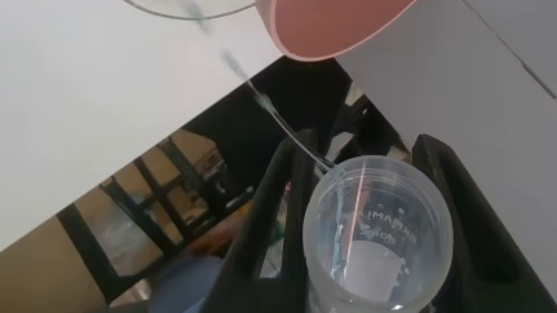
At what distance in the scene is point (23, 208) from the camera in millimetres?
349

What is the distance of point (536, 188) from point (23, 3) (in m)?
0.485

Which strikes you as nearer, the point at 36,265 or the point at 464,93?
the point at 464,93

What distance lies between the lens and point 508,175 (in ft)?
1.573

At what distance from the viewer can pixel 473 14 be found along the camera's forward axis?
392 millimetres

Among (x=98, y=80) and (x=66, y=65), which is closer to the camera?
(x=66, y=65)

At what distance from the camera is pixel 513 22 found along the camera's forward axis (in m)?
0.352

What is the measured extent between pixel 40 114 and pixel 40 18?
0.245 ft

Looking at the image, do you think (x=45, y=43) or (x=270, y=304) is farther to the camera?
(x=45, y=43)

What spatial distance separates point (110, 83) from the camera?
0.288 meters

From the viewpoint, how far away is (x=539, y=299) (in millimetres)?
68

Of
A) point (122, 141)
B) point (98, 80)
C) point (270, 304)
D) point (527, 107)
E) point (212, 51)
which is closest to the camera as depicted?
point (270, 304)

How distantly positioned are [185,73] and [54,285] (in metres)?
2.058

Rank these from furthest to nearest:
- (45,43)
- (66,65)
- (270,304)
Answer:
(66,65), (45,43), (270,304)

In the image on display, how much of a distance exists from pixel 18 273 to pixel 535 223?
77.19 inches

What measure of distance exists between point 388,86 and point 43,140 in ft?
1.564

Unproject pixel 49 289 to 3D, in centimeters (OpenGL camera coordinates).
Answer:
(-103.8, -60.8, -202.9)

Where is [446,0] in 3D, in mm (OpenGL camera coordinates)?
(173, 160, -416)

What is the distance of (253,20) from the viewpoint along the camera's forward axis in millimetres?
324

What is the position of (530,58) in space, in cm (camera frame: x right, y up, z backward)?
(23.1, 9.0, -36.1)

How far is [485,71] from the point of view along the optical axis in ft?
1.403

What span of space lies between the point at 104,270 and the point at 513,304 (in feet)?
3.006

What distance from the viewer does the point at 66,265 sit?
197.0cm
